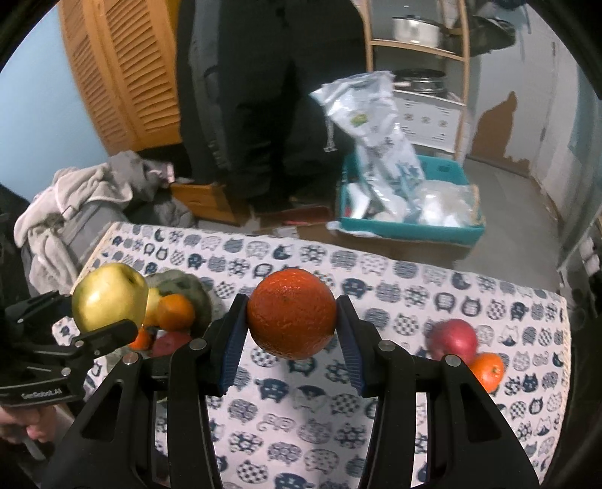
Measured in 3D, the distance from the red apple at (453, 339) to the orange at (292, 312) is two hundred fifty-eight millimetres.
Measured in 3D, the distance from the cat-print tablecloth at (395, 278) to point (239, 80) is four hundred ninety-eight millimetres.
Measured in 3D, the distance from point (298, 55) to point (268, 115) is one hundred sixty-five millimetres.
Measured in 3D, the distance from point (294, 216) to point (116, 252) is six hundred millimetres.
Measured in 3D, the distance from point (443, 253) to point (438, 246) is thirty-one millimetres.
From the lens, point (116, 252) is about four hundred ninety-nine millimetres away.
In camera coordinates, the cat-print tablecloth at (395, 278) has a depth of three hundred thirty-six millimetres.
